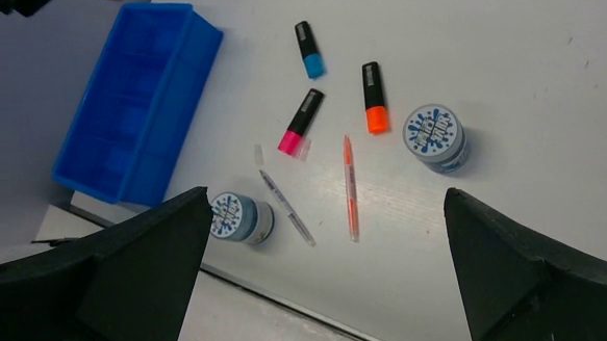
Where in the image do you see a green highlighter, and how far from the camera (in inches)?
no green highlighter in this image
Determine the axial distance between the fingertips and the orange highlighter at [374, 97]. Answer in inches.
12.8 in
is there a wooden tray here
nope
